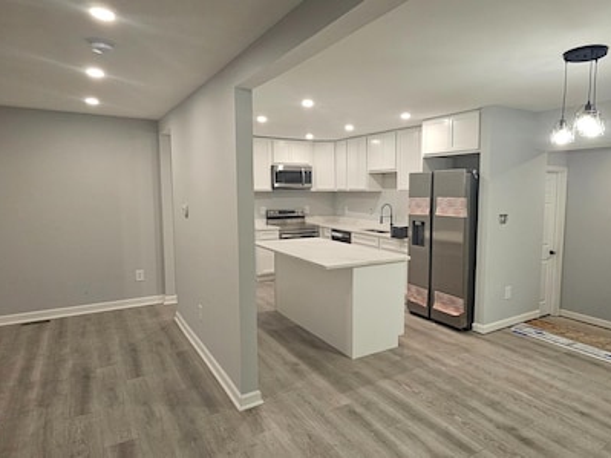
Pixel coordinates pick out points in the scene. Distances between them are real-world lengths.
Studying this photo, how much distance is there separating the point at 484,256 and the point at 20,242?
16.2ft

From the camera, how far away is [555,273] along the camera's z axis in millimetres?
4545

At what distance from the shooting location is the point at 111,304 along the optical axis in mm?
5166

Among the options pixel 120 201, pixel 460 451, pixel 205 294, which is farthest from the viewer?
pixel 120 201

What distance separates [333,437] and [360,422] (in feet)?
0.76

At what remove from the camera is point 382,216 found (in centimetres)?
628

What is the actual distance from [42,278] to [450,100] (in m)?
4.75

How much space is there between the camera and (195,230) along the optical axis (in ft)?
12.1

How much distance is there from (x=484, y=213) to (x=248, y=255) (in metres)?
2.52

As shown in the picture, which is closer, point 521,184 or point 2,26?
point 2,26

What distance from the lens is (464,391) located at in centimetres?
283

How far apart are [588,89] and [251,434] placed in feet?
11.9

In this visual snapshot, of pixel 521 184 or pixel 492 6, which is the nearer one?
pixel 492 6

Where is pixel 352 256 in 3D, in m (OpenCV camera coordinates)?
(0.45, 0.25, 3.60)

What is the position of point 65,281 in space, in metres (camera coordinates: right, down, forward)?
(-2.67, 0.59, 4.95)

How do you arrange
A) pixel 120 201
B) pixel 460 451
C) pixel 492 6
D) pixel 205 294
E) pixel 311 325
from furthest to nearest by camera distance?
pixel 120 201 → pixel 311 325 → pixel 205 294 → pixel 460 451 → pixel 492 6

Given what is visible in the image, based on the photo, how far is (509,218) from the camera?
13.1 feet

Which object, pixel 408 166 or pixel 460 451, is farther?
pixel 408 166

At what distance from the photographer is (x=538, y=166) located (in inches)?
160

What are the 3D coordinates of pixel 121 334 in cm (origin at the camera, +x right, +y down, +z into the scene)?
(-180, 106, 430)

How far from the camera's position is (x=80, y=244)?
4.98m

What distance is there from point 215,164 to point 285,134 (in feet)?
10.7

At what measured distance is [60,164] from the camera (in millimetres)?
4816
